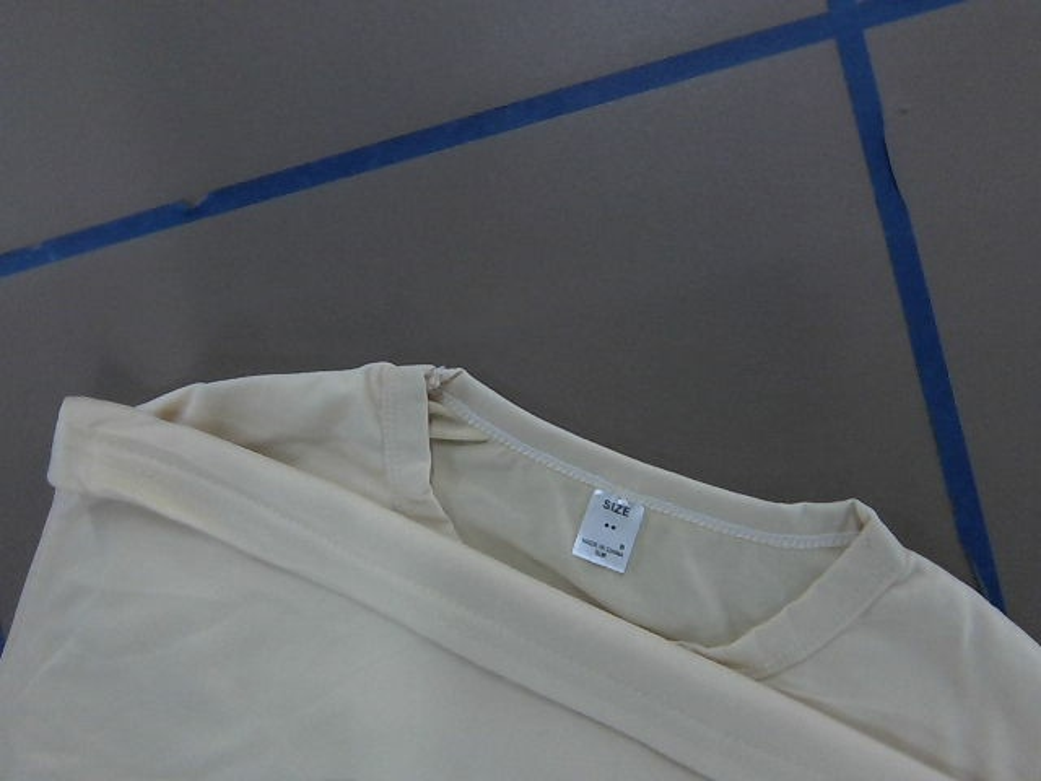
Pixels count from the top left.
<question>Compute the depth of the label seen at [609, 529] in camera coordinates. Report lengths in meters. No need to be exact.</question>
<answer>0.28 m</answer>
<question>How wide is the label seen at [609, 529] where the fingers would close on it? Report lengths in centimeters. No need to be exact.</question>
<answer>2 cm</answer>
